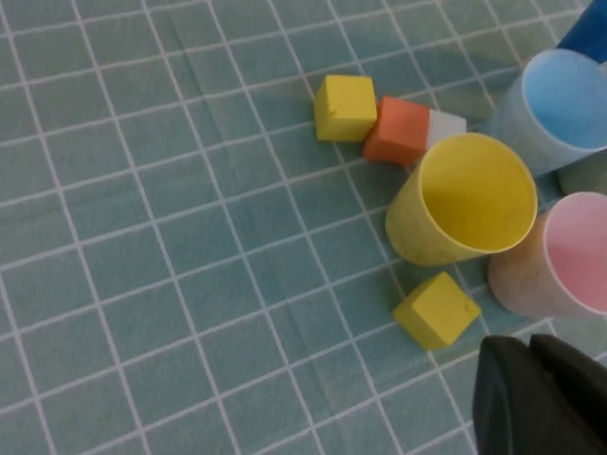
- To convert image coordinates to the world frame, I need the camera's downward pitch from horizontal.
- ~67 degrees
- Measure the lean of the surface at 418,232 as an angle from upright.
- ~8 degrees
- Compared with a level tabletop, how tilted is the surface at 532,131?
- ~79 degrees
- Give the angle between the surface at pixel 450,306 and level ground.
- ~1 degree
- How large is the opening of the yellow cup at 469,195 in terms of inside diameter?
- ~2.7 in
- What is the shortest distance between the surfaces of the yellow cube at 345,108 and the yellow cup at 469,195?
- ~1.9 in
